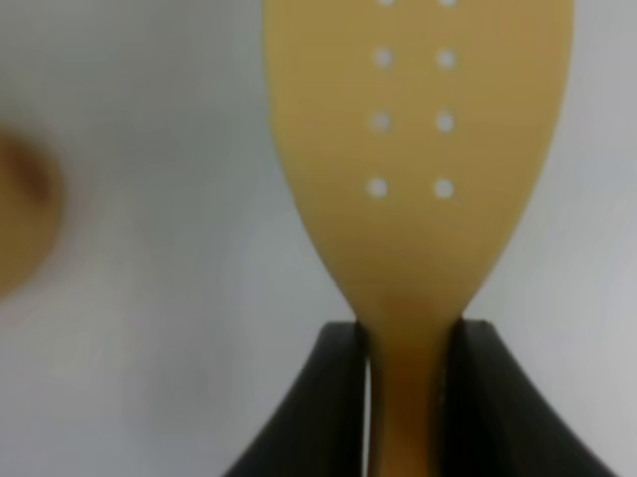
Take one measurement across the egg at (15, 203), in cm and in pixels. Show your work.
Real span ~ 5.1 cm
Endpoints: (15, 132), (15, 290)
Apparent span = 290 - 132 = 158 px
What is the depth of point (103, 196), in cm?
25.9
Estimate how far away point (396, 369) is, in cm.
11.5
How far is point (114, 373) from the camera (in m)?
0.27
